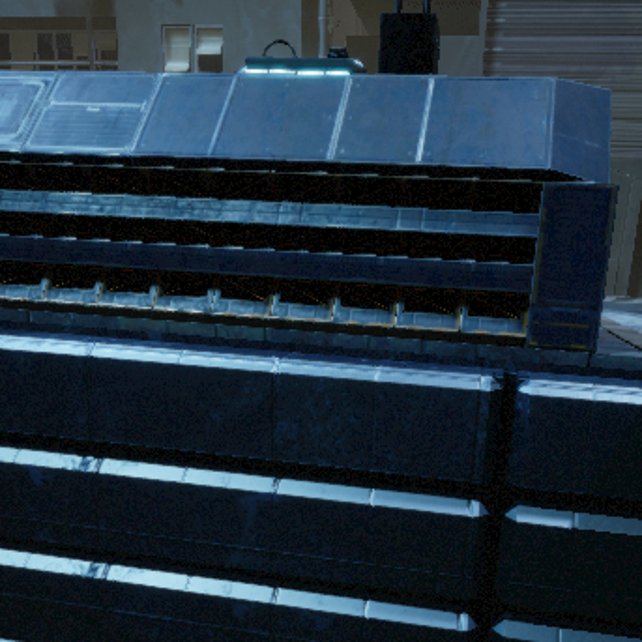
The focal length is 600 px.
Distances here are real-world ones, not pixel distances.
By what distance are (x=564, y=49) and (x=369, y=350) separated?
12159mm

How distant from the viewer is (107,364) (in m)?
4.82

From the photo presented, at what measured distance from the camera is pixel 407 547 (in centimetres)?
426

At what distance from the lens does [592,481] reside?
3845mm

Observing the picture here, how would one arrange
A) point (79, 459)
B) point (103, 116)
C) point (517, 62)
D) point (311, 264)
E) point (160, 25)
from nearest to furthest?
1. point (311, 264)
2. point (79, 459)
3. point (103, 116)
4. point (517, 62)
5. point (160, 25)

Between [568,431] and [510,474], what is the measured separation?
0.53 metres

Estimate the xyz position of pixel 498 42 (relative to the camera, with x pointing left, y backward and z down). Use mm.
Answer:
(-4093, -14206, -6149)

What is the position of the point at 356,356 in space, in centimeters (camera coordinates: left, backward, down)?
(-30, -470, 30)

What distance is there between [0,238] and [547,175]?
4.41 meters

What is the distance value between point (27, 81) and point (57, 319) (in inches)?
82.9

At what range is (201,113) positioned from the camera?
5.28 m

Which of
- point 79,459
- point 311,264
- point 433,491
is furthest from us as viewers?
point 79,459

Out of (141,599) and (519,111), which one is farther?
(141,599)

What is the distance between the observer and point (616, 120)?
1359 centimetres

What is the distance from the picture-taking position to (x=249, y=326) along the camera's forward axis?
4970 mm

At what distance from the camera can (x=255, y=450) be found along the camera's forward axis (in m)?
4.54

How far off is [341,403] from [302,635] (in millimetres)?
1980

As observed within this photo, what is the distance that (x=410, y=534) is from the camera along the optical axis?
167 inches

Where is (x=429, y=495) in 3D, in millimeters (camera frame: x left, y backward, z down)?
(-820, -4286, 1312)

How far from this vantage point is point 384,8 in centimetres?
1869

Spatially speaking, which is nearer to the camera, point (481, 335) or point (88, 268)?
point (481, 335)

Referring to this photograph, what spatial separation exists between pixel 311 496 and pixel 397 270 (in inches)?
72.1
